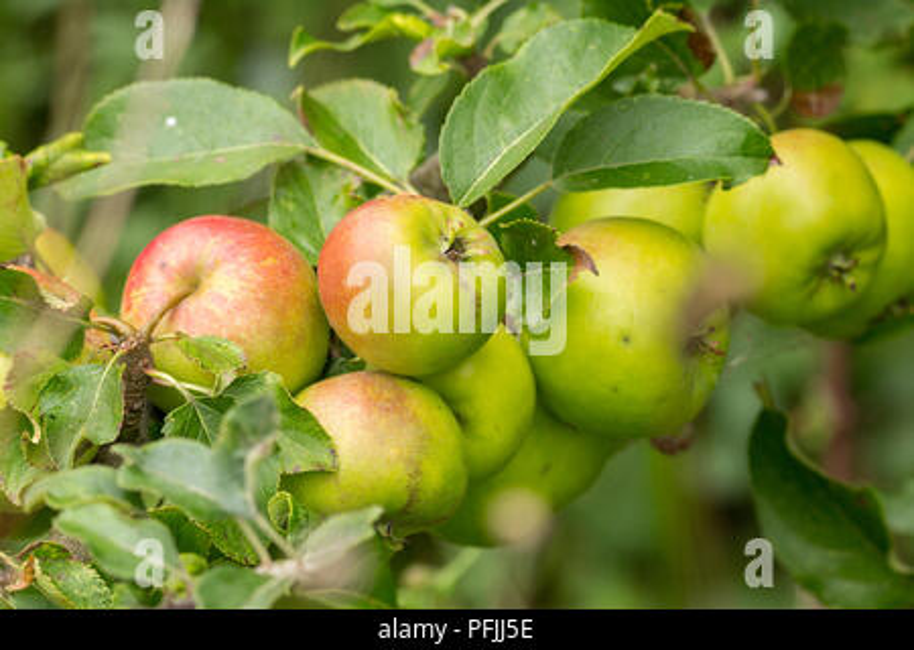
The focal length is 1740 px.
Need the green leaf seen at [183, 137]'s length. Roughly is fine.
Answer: It's about 8 centimeters long.
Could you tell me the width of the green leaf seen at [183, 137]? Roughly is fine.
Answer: 3 centimeters wide.
